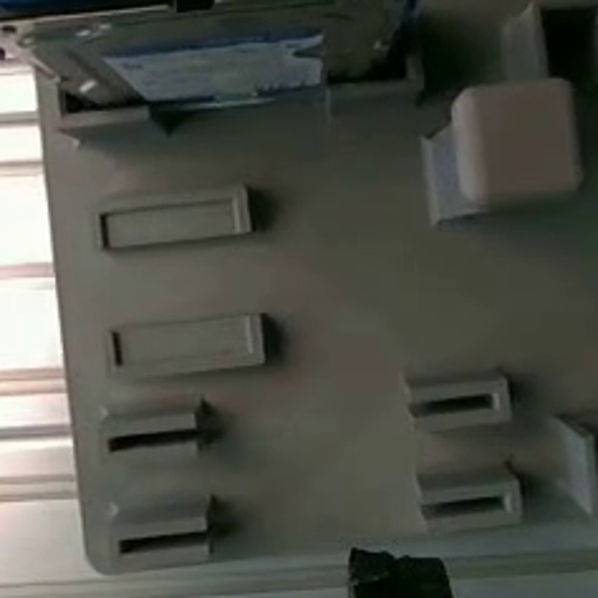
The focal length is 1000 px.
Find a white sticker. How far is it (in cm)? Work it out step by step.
Pixel: (246, 66)
Endpoints: (124, 79), (320, 62)
Span in pixels = sqrt((320 - 124)**2 + (79 - 62)**2) = 197 px
True span ~ 5.9 cm
Distance = focal length * true span / span in pixels = 1000 * 5.9 / 197 = 29.9 cm
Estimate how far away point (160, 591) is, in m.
0.373
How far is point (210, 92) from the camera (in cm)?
33.4
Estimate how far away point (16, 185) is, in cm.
37.8
